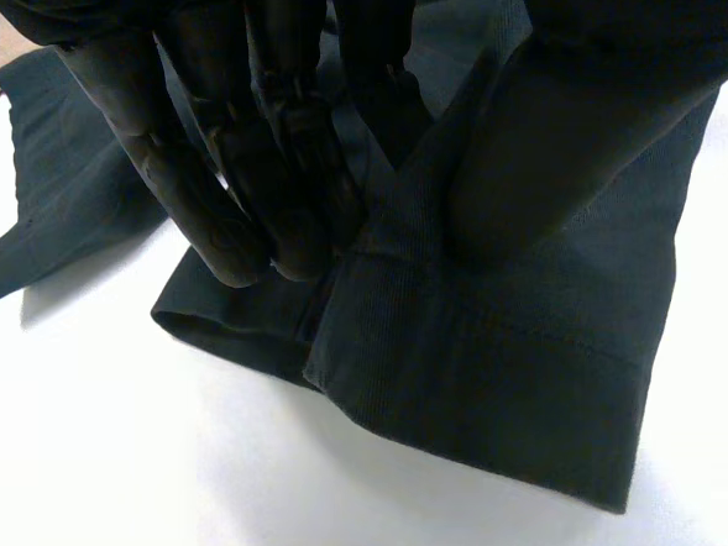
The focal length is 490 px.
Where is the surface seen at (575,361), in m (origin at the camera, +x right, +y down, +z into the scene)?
(0.060, 0.025, 0.138)

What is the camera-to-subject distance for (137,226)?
0.799 feet

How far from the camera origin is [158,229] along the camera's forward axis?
23.8 centimetres

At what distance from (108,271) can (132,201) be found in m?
0.038

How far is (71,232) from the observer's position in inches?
9.38

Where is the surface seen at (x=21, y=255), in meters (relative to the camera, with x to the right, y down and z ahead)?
(-0.174, -0.009, 0.242)

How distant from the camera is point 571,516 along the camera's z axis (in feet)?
0.472

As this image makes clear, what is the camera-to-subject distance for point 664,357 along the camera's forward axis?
159mm

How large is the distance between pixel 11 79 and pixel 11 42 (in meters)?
0.091

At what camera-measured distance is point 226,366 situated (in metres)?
0.193

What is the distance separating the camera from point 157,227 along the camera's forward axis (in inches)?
9.42

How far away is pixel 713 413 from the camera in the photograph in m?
0.148

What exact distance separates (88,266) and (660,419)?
9.80 inches
